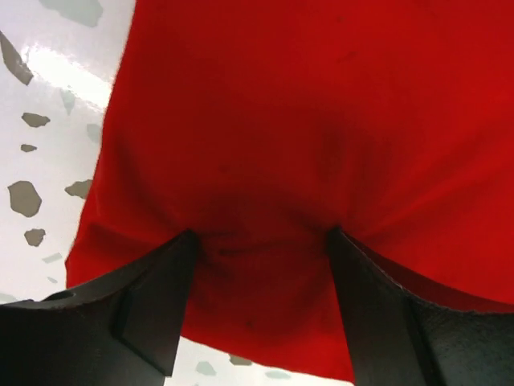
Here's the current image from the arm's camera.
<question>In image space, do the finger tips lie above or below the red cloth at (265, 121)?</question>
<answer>In the picture, the finger tips are below the red cloth at (265, 121).</answer>
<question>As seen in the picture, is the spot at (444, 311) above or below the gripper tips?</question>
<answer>The spot at (444, 311) appears below the gripper tips in the picture.</answer>
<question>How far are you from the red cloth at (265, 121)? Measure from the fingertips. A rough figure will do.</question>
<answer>5 cm from the fingertips.</answer>
